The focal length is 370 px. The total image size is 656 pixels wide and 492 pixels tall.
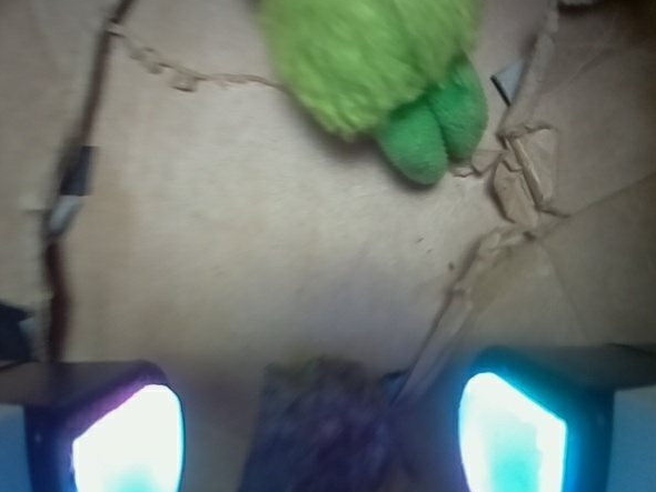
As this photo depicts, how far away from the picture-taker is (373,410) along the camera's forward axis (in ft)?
0.26

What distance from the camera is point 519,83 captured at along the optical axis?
0.09 metres

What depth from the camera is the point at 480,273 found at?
9.0 centimetres

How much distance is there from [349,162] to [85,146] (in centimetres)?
7.1

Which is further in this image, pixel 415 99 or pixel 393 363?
pixel 393 363

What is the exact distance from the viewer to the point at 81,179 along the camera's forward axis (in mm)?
93

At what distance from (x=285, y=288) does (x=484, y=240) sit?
1.95 inches

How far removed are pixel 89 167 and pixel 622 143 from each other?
0.443 ft

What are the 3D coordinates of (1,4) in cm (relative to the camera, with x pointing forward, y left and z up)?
(9.2, 9.8, 7.4)

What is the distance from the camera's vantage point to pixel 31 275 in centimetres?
9.1

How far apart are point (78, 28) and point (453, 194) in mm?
110

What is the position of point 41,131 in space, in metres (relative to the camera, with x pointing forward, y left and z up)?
(0.092, 0.079, 0.032)

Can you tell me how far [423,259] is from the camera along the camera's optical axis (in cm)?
9.3

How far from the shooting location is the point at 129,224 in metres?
0.09

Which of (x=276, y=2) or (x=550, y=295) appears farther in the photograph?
(x=550, y=295)

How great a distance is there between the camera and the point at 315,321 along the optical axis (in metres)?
0.09

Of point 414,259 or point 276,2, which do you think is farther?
point 414,259

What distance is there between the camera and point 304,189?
3.67 inches

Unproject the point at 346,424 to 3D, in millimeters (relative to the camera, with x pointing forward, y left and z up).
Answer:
(75, -4, -37)

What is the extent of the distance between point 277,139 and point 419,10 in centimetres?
4.5

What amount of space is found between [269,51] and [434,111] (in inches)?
1.81
